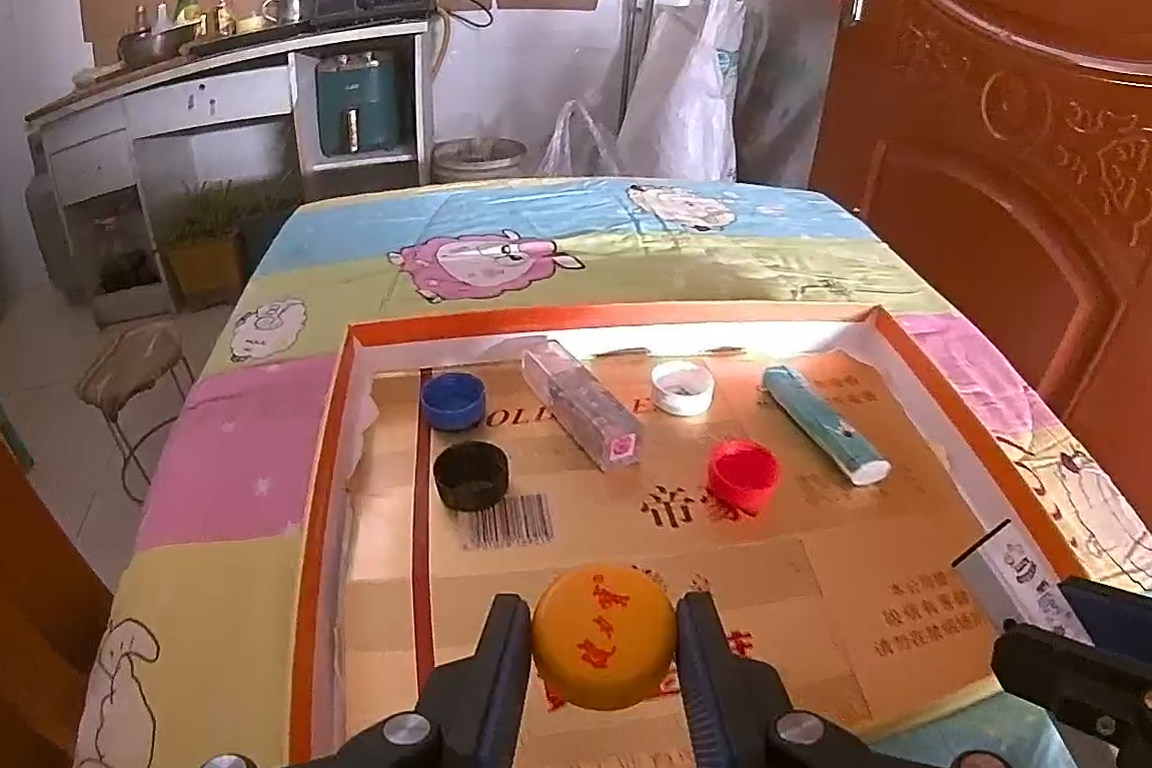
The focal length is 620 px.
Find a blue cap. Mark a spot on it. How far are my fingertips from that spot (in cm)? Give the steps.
Where the fingertips would meet: pixel (605, 613), depth ≈ 13.1 cm
Blue cap: pixel (452, 397), depth ≈ 27.8 cm
Ahead = object depth - fingertip depth = 27.8 - 13.1 = 14.7 cm
Right of the fingertips ≈ -7.1 cm
Down from the fingertips ≈ -6.1 cm
Distance = √(ahead² + right² + down²) = √(14.7² + (-7.1)² + (-6.1)²) = 17.4 cm
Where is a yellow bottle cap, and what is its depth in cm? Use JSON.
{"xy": [603, 622], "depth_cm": 11.7}
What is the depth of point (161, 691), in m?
0.167
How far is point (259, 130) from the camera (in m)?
1.427
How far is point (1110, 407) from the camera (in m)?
0.488
